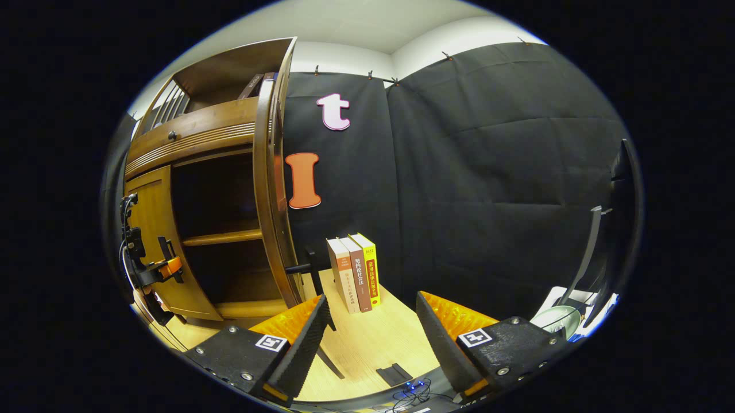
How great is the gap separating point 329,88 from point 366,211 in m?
0.980

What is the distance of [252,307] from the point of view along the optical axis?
43.9 centimetres

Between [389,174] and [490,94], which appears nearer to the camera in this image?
[490,94]

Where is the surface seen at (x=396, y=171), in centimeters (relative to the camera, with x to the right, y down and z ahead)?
(17.6, -29.4, 117.1)

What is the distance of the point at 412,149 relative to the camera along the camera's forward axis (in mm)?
1048

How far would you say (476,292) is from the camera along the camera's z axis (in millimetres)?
700

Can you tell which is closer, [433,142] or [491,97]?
[491,97]

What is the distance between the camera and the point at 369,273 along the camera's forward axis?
55.0cm

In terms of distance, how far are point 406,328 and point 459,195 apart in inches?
26.89

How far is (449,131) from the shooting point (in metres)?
0.799

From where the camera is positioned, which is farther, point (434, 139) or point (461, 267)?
point (434, 139)

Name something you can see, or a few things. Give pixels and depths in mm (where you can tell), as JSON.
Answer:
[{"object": "pale ceiling", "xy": [356, 26]}, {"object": "black cloth wall", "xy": [494, 172], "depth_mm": 632}, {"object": "books", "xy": [355, 274], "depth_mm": 528}]

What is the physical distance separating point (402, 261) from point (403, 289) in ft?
0.847

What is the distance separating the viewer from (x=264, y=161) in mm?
122

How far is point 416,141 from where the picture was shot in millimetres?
1015

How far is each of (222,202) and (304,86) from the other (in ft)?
3.043

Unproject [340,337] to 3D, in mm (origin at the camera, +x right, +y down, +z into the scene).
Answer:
(-87, 436, 427)

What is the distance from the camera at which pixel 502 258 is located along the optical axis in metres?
0.607
